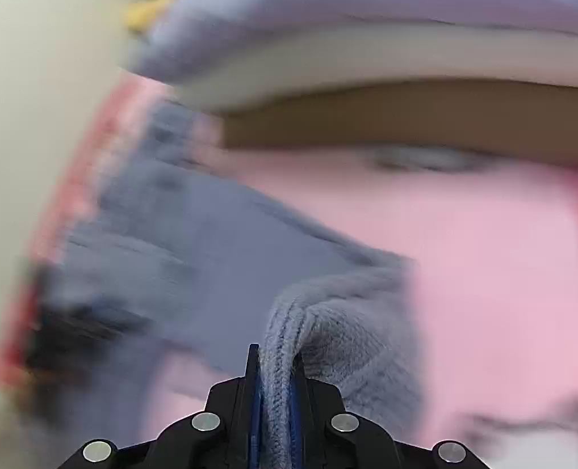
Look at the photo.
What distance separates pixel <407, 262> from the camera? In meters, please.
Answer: 0.299
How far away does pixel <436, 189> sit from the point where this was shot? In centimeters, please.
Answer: 31.9
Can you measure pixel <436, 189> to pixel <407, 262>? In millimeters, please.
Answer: 82
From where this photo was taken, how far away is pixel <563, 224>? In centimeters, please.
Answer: 23.3
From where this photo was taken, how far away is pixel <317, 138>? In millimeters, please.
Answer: 383
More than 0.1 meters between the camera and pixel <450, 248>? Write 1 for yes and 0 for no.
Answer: 1
